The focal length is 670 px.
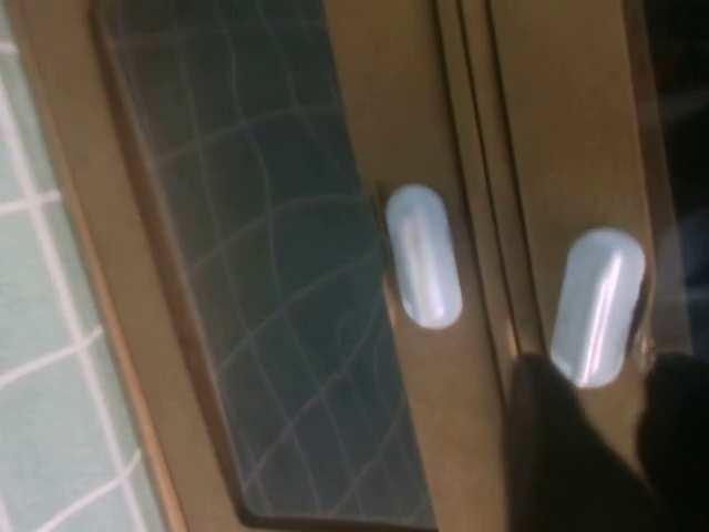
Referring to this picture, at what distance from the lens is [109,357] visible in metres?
0.235

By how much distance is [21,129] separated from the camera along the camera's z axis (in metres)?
0.216

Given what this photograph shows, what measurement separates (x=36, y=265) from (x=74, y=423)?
0.053m

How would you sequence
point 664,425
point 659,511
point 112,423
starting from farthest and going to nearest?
point 112,423 > point 664,425 > point 659,511

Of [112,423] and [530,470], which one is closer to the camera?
[530,470]

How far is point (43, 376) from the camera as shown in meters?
0.214

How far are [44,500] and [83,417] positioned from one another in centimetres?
2.8

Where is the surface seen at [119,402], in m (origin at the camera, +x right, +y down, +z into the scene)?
(-0.079, 0.045, 0.235)

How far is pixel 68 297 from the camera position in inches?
8.83

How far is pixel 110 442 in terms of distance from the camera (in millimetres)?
231

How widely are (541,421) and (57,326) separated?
18.4 cm

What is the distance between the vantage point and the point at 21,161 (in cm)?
21.5

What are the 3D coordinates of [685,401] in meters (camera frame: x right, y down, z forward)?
(0.051, 0.019, 0.102)

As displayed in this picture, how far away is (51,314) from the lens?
21.9cm

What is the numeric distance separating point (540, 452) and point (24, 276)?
0.625ft

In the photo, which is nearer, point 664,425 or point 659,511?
point 659,511

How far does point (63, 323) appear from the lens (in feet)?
0.729

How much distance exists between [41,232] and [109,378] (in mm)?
55

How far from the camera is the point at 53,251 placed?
0.727ft

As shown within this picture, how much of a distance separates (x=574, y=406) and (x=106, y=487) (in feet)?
0.621

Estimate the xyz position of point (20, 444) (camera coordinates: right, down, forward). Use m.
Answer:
(-0.098, 0.052, 0.204)

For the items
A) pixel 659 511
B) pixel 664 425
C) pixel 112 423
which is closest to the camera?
pixel 659 511
